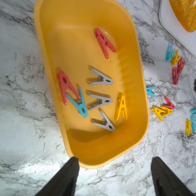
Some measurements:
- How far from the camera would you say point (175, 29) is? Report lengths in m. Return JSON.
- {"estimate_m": 0.348}
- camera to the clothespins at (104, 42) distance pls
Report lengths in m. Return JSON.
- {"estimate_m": 0.228}
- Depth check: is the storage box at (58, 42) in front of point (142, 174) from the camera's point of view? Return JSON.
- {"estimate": true}
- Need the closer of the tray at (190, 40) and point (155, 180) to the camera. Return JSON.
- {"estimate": "point (155, 180)"}
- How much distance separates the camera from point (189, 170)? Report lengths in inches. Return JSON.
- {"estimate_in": 14.9}
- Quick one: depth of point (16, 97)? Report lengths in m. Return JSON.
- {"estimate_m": 0.184}
